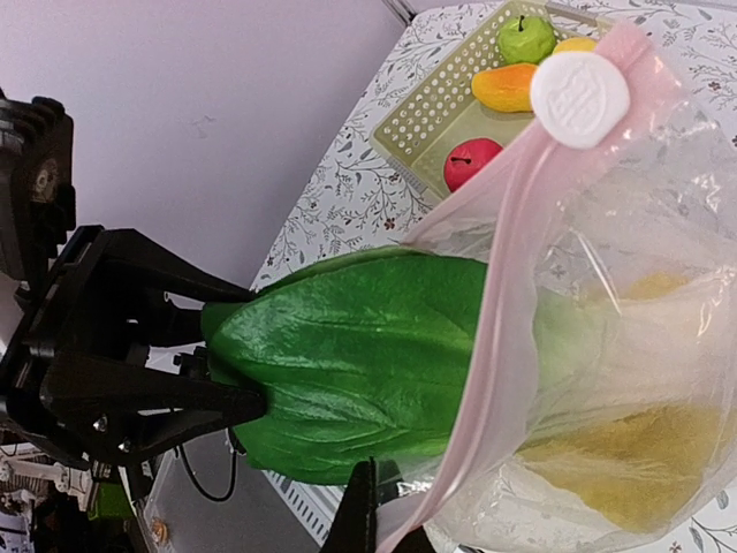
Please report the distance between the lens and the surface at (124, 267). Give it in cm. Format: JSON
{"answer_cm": 14.7}
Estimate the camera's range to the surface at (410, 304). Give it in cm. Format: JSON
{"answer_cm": 11.6}
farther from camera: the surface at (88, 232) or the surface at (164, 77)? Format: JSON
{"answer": "surface at (164, 77)"}
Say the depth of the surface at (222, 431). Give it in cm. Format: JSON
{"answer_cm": 58.6}
